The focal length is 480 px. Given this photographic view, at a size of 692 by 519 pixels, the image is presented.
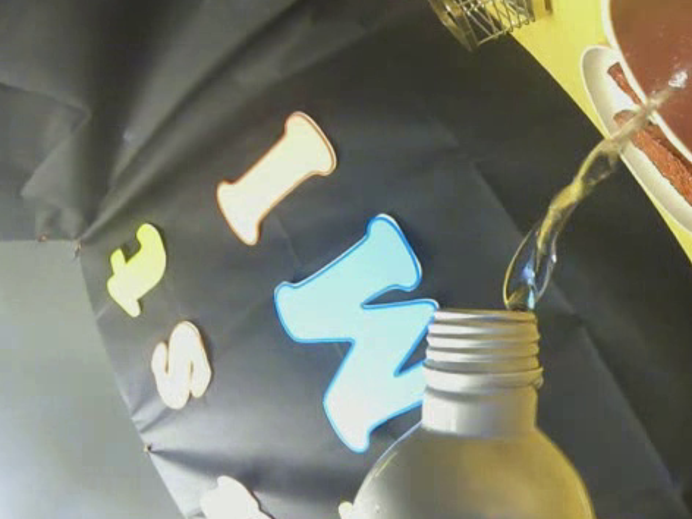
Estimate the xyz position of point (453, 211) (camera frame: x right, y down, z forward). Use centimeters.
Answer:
(15.1, -8.1, 67.8)

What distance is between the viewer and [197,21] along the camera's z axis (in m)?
0.841

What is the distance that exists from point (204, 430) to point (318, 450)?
0.336 meters

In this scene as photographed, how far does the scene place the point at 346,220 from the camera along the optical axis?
0.786 metres

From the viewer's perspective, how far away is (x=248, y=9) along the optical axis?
0.824 meters

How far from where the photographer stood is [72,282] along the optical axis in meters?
1.340

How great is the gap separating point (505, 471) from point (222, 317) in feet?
3.003

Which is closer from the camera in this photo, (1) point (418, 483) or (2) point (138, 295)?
(1) point (418, 483)

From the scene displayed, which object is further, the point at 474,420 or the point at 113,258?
the point at 113,258

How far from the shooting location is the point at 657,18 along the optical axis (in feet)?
0.317

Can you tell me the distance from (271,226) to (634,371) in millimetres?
663

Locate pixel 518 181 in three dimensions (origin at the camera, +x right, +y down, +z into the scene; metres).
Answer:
(0.230, -0.130, 0.627)

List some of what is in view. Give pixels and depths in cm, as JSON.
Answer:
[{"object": "small white plate", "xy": [676, 189], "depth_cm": 32.4}]

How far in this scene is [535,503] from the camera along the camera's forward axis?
8.0 cm

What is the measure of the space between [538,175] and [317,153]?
0.394 meters

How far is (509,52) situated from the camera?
65.4 cm

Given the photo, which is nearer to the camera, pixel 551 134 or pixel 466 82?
pixel 551 134

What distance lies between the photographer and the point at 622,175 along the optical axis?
0.544 meters
